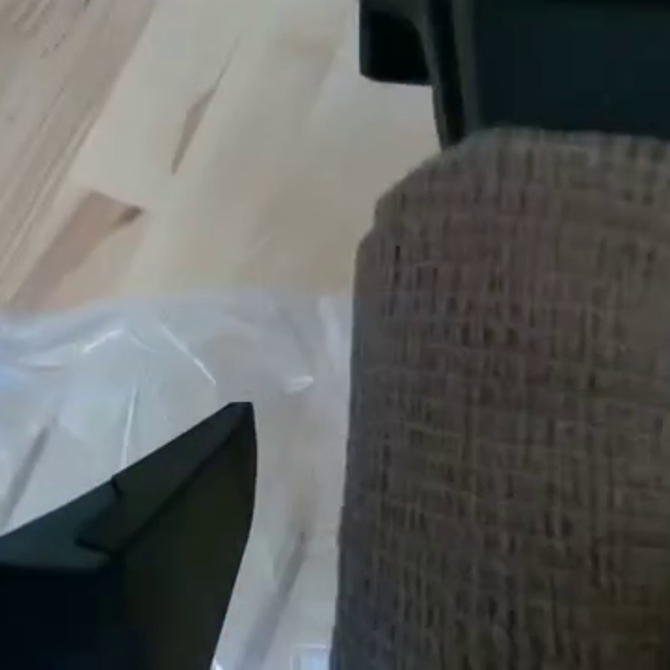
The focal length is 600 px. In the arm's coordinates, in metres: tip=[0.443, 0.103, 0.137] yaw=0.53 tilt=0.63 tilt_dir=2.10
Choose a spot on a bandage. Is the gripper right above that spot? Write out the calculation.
Bandage: pixel (525, 410)
Going straight down, the gripper lands at: (421, 433)
Offset right in the picture ≈ 0.005 m
Offset up in the picture ≈ -0.004 m
Picture right, in the arm's axes = (cos(yaw), sin(yaw)) = (cos(0.53), sin(0.53)) = (0.863, 0.506)
Picture up, in the arm's axes = (-sin(yaw), cos(yaw)) = (-0.506, 0.863)
Move = offset right × picture right + offset up × picture up = 0.005 × (0.863, 0.506) + (-0.004) × (-0.506, 0.863) = (0.006, -0.001) m
Goal = tip + move = (0.443, 0.103) + (0.006, -0.001) = (0.449, 0.102) m
Length of the move = √(0.006² + (-0.001)²) = 0.006 m
Lined up (within 0.02 m)? 0.006 < 0.02, so yes
